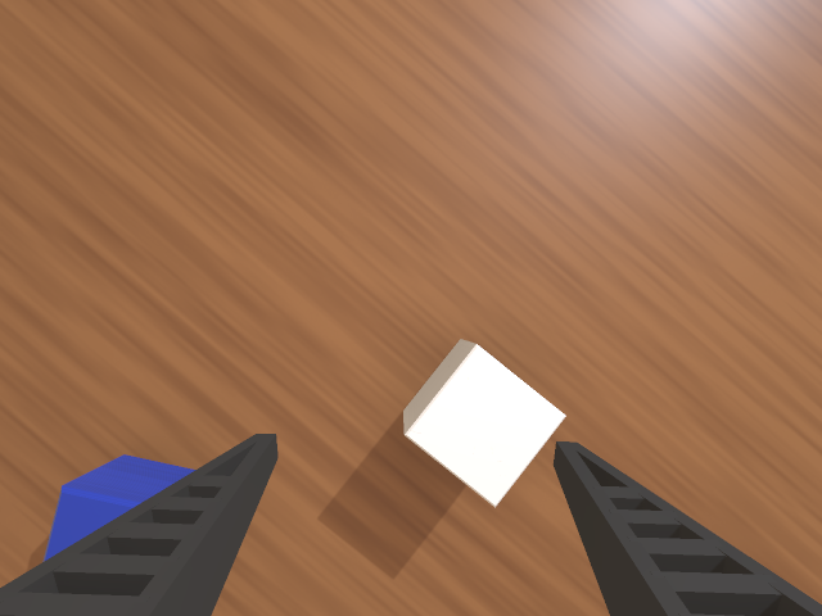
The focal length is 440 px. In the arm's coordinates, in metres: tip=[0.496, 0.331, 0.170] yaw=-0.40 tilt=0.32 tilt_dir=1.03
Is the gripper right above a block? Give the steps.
Block: at (479, 421)
Going straight down, the gripper lands at: (407, 390)
Error right in the image: about 0.023 m
Error up in the image: about -0.003 m
Image right, in the arm's axes = (cos(yaw), sin(yaw)) = (cos(-0.40), sin(-0.40)) = (0.921, -0.389)
Image up, in the arm's axes = (-sin(yaw), cos(yaw)) = (0.389, 0.921)
Move = error right * image right + error up * image up = 0.023 * (0.921, -0.389) + (-0.003) * (0.389, 0.921) = (0.020, -0.012) m
New position = tip + move = (0.496, 0.331) + (0.020, -0.012) = (0.516, 0.319) m
Distance to move = sqrt(0.020^2 + (-0.012)^2) = 0.023 m
Lined up (within 0.02 m)? 0.023 >= 0.02, so no
